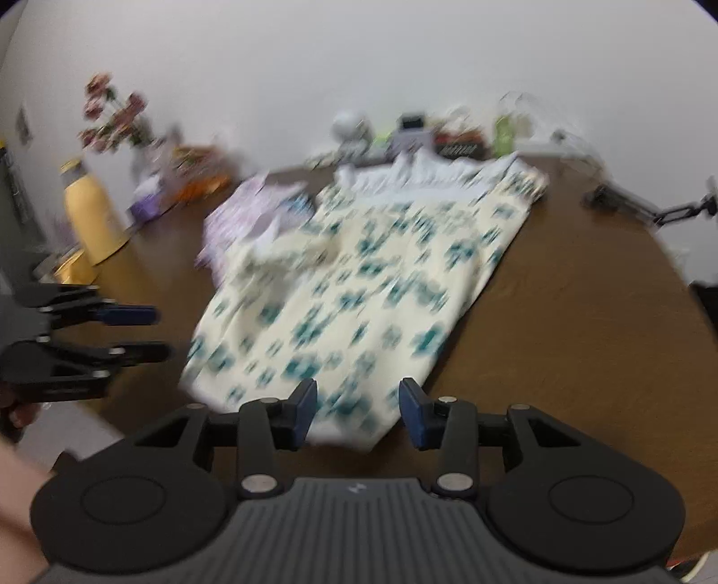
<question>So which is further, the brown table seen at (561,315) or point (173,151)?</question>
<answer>Point (173,151)</answer>
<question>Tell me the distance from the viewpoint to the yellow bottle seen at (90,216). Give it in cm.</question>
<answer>About 68 cm</answer>
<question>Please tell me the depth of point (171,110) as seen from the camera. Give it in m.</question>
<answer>About 0.89 m</answer>
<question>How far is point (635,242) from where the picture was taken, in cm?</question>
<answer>About 35 cm</answer>
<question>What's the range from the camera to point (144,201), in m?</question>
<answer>About 0.96 m</answer>
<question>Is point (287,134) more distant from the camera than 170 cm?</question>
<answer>No</answer>
